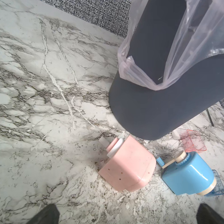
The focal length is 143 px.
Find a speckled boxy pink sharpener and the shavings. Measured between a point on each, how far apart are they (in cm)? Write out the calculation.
Speckled boxy pink sharpener: at (127, 164), depth ≈ 19.6 cm
Shavings: at (120, 198), depth ≈ 24.7 cm
Difference in the image plane ≈ 6.7 cm
Depth difference = 24.7 - 19.6 = 5.1 cm
Straight-line distance = √(difference in the image plane² + depth difference²) = √(6.7² + 5.1²) = 8.4 cm
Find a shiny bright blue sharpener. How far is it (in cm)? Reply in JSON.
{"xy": [188, 174], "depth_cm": 26.3}
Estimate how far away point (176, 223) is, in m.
0.277
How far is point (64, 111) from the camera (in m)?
0.268
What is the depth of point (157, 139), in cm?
36.0
